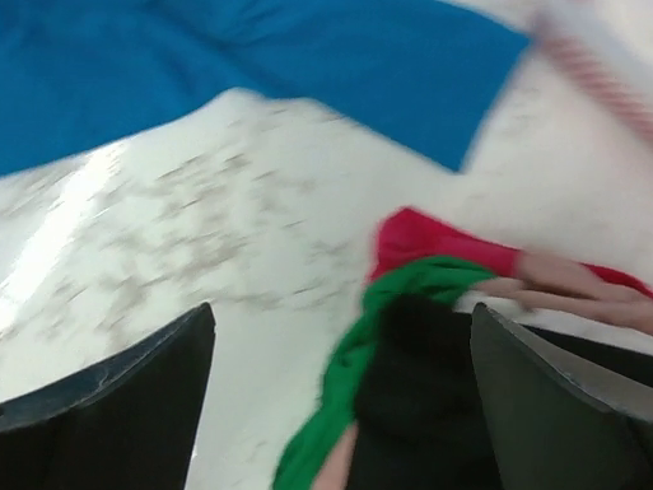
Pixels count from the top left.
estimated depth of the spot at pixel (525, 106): 34.5 centimetres
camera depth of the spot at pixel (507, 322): 12.6 centimetres
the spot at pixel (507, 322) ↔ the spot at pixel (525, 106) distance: 26.6 centimetres
